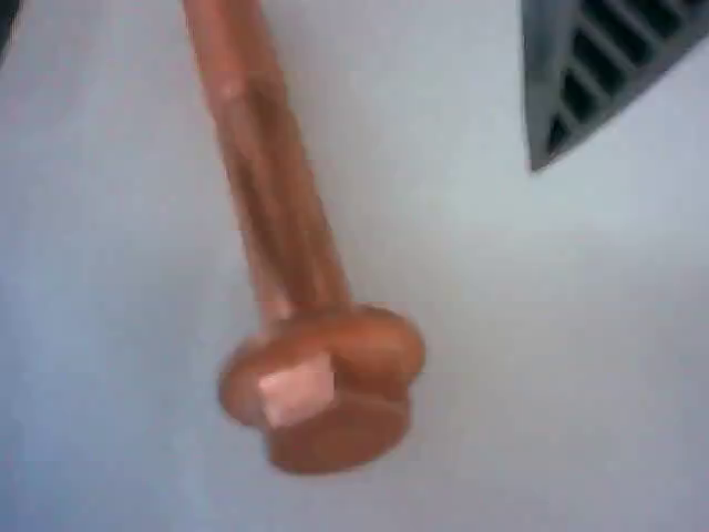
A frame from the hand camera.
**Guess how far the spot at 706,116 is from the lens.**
13.1 centimeters.

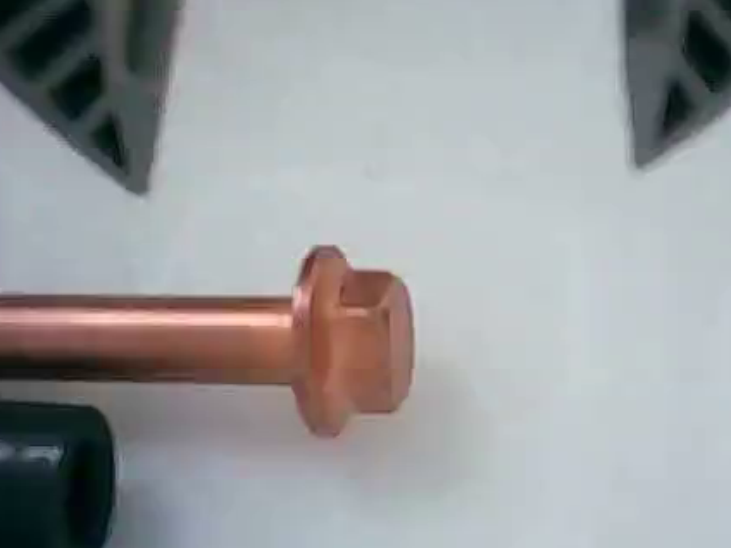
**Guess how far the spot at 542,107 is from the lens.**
18.3 centimeters.

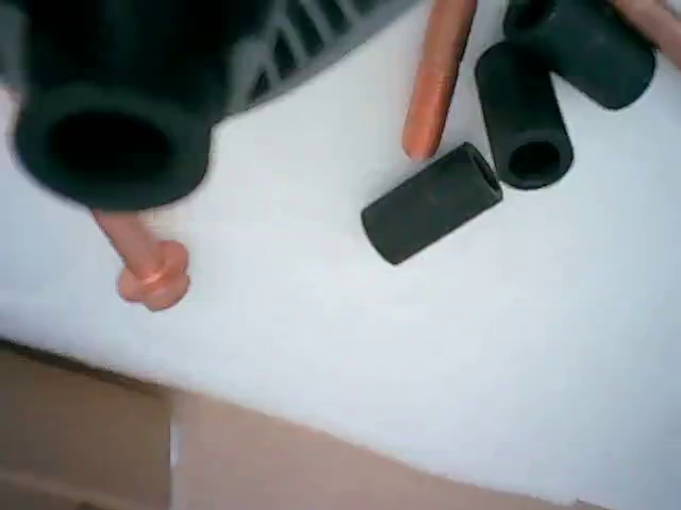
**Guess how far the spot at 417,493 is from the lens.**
20.1 centimeters.

